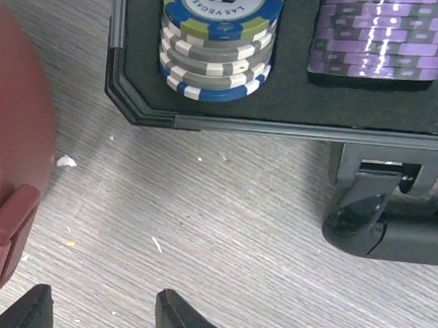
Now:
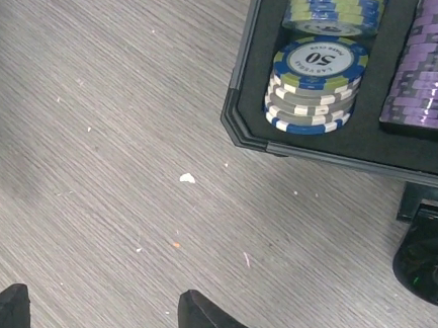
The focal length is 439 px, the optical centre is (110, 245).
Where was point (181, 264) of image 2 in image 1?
[81, 265]
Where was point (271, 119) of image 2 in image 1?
[176, 86]
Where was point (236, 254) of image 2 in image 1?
[144, 241]
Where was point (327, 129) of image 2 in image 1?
[249, 90]
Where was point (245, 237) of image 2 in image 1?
[150, 220]
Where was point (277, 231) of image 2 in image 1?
[186, 206]
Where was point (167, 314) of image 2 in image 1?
[77, 322]
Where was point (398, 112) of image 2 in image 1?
[337, 61]
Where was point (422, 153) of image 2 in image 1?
[360, 106]
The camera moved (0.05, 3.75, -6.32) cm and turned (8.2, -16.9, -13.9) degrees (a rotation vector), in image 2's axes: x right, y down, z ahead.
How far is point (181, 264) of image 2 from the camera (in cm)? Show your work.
Match in image 1: (81, 265)
Lens distortion: small
Corrected for the turn = (81, 265) rotated by (-8.2, 16.9, 13.9) degrees = (200, 338)
Shift in y = 338 - 264 = 74 px
Pixels from centre = 338 - 245 = 93 px
Depth = (focal length * move down - pixels from centre * move ahead) / shift = (439 * 3.75 - 93 * (-6.32)) / 74 = (1646.25 - (-587.76)) / 74 = 2234.01 / 74 = 30.2 cm
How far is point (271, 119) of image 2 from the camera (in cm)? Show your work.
Match in image 1: (176, 86)
Lens distortion: small
Corrected for the turn = (176, 86) rotated by (-8.2, 16.9, 13.9) degrees = (345, 179)
Shift in x = 345 - 271 = 74 px
Pixels from centre = 345 - 110 = 235 px
Depth = (focal length * move right - pixels from centre * move ahead) / shift = (439 * 0.05 - 235 * (-6.32)) / 74 = (21.95 - (-1485.2)) / 74 = 1507.15 / 74 = 20.4 cm
